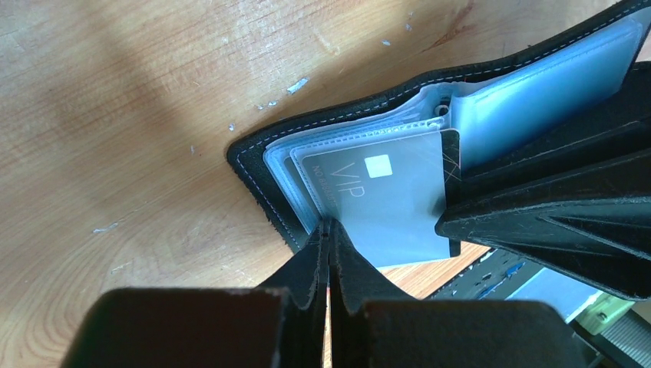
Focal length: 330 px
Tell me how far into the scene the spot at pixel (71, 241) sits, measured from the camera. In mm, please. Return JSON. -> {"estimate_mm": 103}
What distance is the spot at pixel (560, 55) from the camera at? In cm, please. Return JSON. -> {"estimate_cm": 10.1}
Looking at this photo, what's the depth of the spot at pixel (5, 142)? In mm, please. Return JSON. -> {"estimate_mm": 83}
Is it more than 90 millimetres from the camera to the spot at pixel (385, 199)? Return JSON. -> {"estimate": true}
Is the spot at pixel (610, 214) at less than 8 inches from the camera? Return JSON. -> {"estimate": true}
